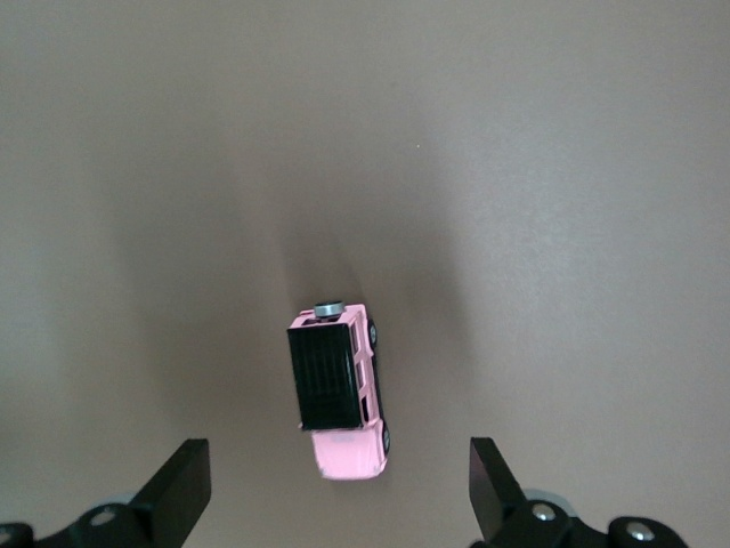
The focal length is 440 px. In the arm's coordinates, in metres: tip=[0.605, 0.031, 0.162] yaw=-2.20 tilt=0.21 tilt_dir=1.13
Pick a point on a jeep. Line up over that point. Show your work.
Jeep: at (341, 395)
Where the gripper would land: (402, 333)
Offset right in the picture ≈ -0.033 m
Offset up in the picture ≈ -0.029 m
Picture right, in the arm's axes = (cos(yaw), sin(yaw)) = (cos(-2.20), sin(-2.20)) = (-0.589, -0.808)
Picture up, in the arm's axes = (-sin(yaw), cos(yaw)) = (0.808, -0.589)
Move = offset right · picture right + offset up · picture up = -0.033 · (-0.589, -0.808) + (-0.029) · (0.808, -0.589) = (-0.004, 0.044) m
New position = tip + move = (0.605, 0.031) + (-0.004, 0.044) = (0.601, 0.075) m
Length of the move = √((-0.004)² + 0.044²) = 0.044 m
Lined up before the move (within 0.02 m)? 0.044 ≥ 0.02, so no
